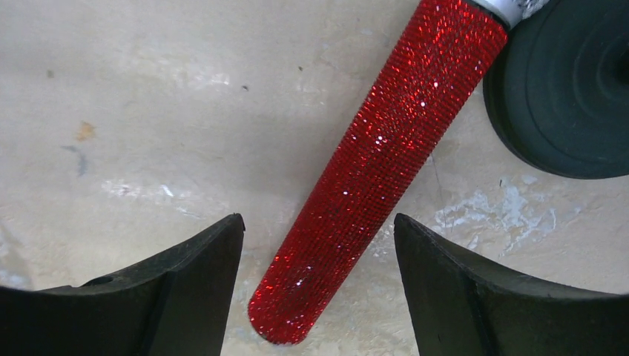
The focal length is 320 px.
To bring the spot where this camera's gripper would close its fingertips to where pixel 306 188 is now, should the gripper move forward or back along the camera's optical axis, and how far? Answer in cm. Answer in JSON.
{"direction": "forward", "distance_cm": 3.6}

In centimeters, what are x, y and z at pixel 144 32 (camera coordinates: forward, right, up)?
(16.5, -9.1, 7.8)

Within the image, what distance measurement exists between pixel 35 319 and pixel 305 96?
14.4cm

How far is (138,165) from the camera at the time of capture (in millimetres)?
188

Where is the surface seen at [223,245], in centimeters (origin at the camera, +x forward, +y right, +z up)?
(11.8, -3.5, -2.3)

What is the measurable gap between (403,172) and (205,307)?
0.305 feet

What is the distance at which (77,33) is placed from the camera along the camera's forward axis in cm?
16.8

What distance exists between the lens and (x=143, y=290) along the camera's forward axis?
0.066 metres

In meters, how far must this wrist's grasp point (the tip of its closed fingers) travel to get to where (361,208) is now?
0.025

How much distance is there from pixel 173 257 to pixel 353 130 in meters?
0.088

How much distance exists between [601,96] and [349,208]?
12.5cm

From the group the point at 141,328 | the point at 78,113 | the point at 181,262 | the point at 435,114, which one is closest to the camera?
the point at 141,328

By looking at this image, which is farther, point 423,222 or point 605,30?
point 423,222

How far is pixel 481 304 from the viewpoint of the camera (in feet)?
0.228

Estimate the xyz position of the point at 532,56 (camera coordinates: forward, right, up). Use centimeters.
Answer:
(14.3, 9.5, 5.6)

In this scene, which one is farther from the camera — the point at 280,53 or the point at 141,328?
the point at 280,53

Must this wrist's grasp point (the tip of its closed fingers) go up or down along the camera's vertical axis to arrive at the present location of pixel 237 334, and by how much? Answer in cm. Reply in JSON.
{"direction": "down", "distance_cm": 7.8}

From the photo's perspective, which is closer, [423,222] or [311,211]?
[311,211]

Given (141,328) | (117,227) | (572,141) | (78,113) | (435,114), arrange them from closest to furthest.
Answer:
(141,328), (435,114), (572,141), (78,113), (117,227)

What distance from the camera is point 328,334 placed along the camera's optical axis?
0.215 metres

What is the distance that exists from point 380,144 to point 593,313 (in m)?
0.097

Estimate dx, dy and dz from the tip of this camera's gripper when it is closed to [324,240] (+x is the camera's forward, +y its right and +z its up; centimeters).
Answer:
(0.3, 0.4, -0.1)

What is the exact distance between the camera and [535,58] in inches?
5.61

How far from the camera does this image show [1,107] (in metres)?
0.183

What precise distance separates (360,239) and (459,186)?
0.224ft

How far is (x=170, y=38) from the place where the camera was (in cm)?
16.5

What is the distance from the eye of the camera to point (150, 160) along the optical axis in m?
0.186
